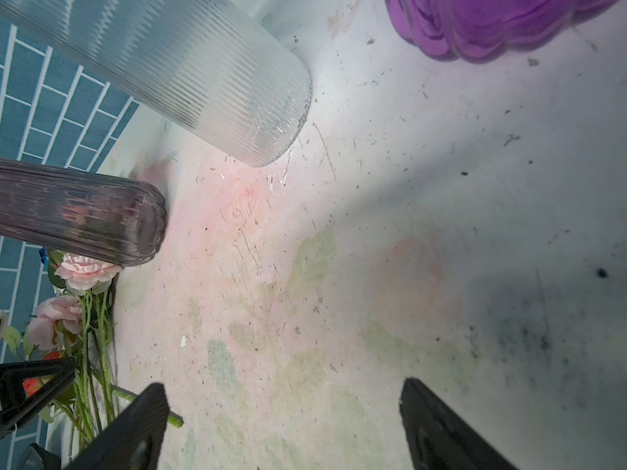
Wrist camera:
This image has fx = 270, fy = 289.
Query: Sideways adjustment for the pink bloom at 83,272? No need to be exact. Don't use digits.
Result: twenty-seven centimetres left
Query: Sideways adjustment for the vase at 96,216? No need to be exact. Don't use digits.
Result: twenty centimetres left
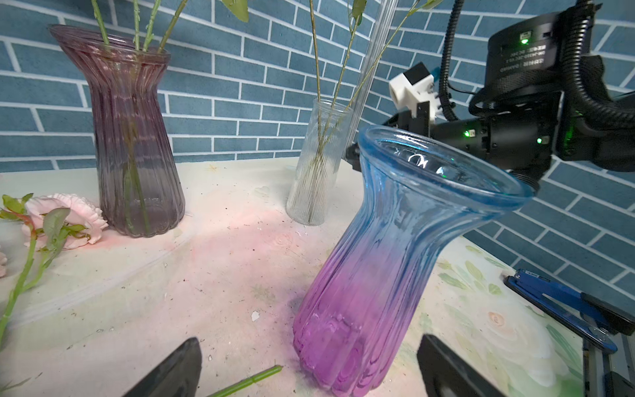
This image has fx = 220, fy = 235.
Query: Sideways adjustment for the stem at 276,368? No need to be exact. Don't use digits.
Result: three centimetres left
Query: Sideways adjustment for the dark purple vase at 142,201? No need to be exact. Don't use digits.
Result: twenty-three centimetres left
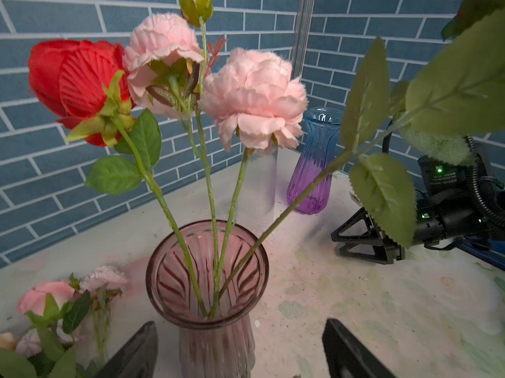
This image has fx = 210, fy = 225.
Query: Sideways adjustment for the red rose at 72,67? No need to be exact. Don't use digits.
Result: thirteen centimetres left
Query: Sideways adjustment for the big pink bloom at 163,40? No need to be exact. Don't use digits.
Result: six centimetres left
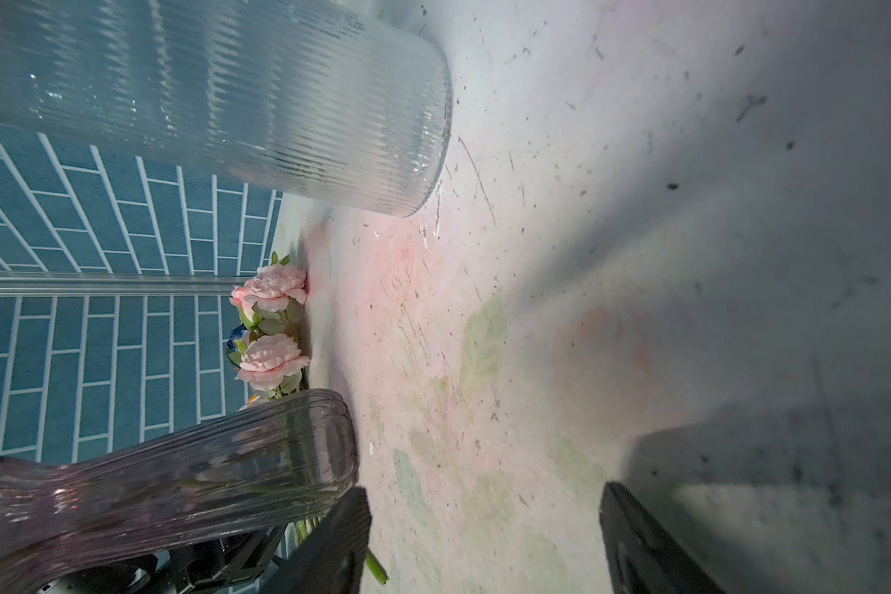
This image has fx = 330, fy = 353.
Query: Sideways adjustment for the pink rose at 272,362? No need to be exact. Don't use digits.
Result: twenty-four centimetres left
